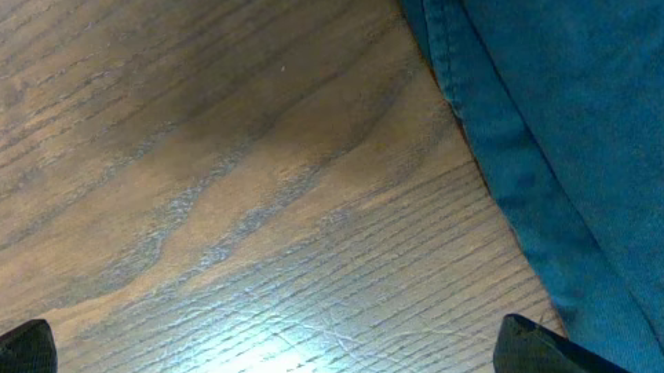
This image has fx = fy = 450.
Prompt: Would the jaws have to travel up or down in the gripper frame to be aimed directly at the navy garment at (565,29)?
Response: up

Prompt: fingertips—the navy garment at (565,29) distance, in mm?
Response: 149 millimeters

